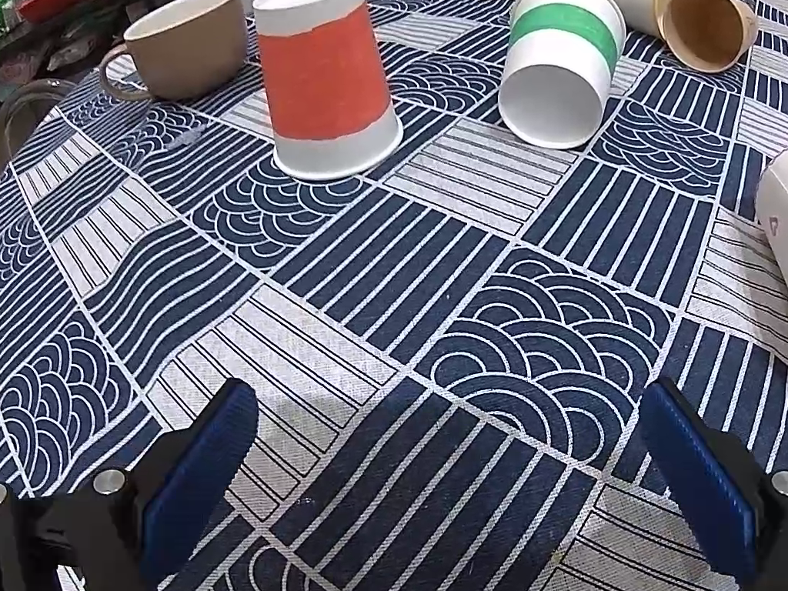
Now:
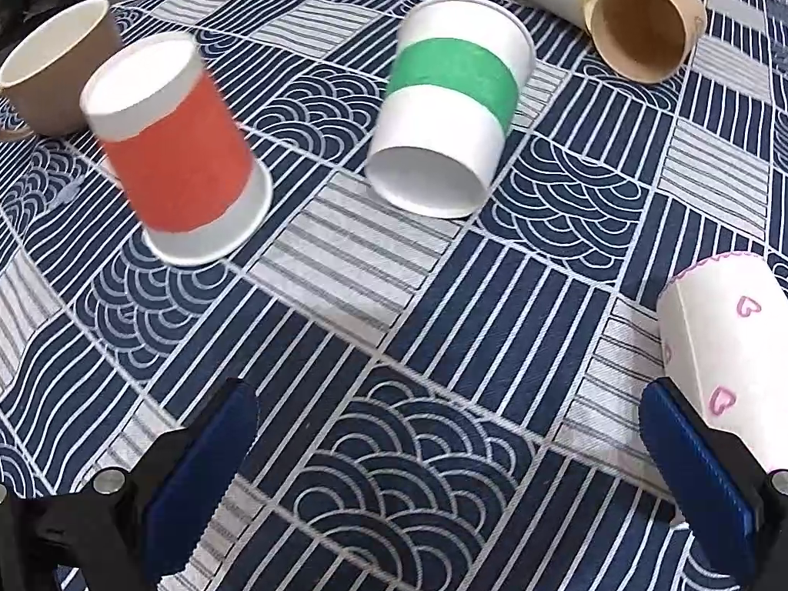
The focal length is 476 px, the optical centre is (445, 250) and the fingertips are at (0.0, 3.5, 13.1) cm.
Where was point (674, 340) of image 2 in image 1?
[778, 211]
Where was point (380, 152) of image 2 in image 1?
[512, 75]
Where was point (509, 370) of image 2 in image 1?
[637, 254]
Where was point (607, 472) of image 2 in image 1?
[740, 337]
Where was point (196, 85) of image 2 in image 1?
[358, 7]
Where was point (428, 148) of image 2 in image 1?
[558, 66]
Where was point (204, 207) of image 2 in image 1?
[349, 120]
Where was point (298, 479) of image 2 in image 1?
[436, 345]
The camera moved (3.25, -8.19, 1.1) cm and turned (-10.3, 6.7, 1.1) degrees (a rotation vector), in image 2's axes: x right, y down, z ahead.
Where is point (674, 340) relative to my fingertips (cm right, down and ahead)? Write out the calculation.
Match in image 1: (778, 211)
Lens distortion: too large to triangulate
Depth by eye ≈ 15.8 cm
Right of the camera ≈ 8.4 cm
Down from the camera ≈ 3.3 cm
Offset = (right, down, depth) - fingertips = (8.4, 3.3, 15.8) - (0.0, 3.5, 13.1) = (8.4, -0.2, 2.7) cm
Would the fingertips close on that exact spot? no
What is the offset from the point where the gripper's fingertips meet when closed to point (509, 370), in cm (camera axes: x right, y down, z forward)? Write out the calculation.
Match in image 1: (637, 254)
Lens distortion: small
Without the rotation = (637, 254) rotated by (10.3, -6.7, -1.1) degrees = (576, 166)
Disparity in y = 166 - 370 = -204 px
Pixels from centre = 166 - 250 = -84 px
Depth = (focal length * move down - pixels from centre * move ahead) / disparity = (476 * (-8.19) - (-84) * 1.1) / (-204) = (-3898.44 - (-92.4)) / (-204) = -3806.04 / (-204) = 18.7 cm
Right of the camera ≈ 2.6 cm
Down from the camera ≈ 4.9 cm
Offset = (right, down, depth) - fingertips = (2.6, 4.9, 18.7) - (0.0, 3.5, 13.1) = (2.6, 1.4, 5.6) cm
Would the fingertips close on that exact spot? no
